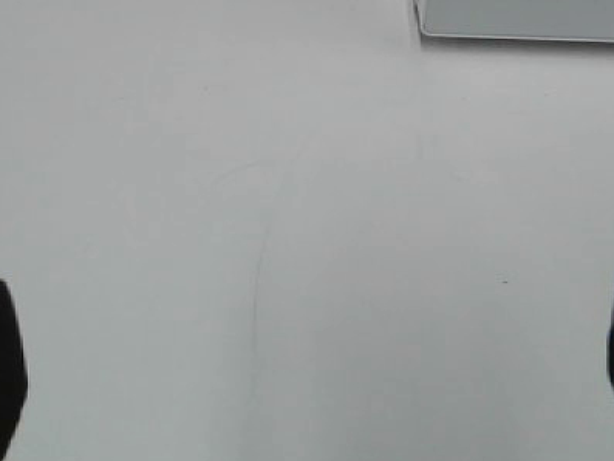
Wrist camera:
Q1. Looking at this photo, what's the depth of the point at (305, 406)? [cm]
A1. 38.5 centimetres

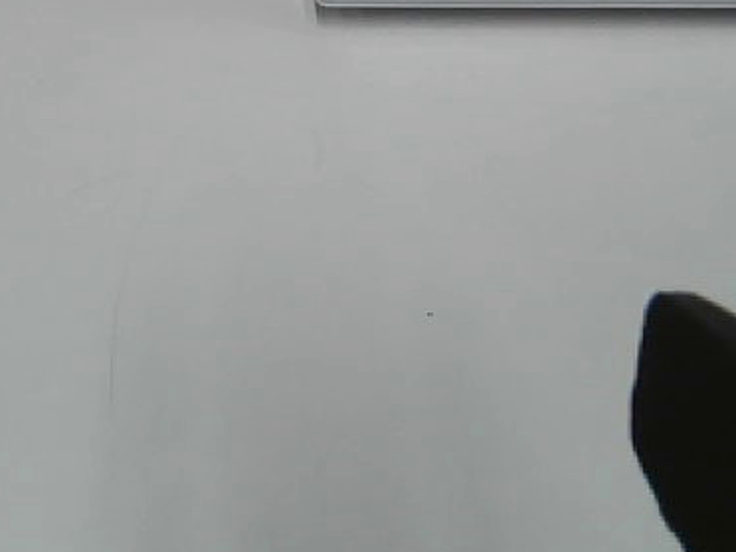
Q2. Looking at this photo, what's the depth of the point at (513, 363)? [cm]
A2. 42.8 centimetres

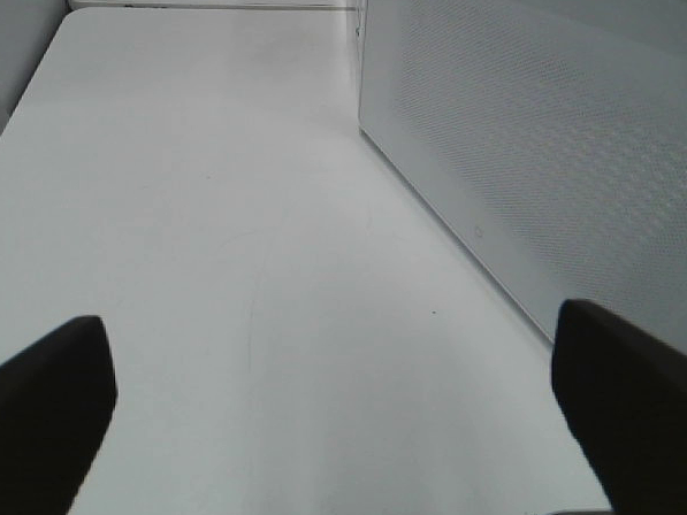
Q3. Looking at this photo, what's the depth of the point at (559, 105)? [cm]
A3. 31.8 centimetres

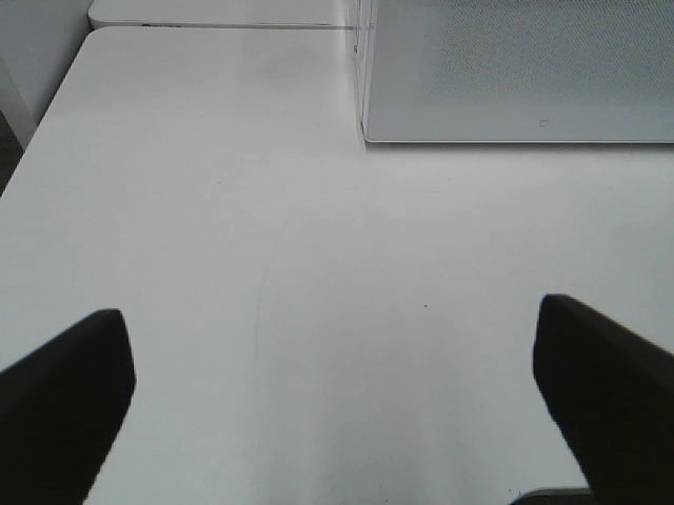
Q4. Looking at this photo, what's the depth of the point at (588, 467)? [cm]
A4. 10.3 centimetres

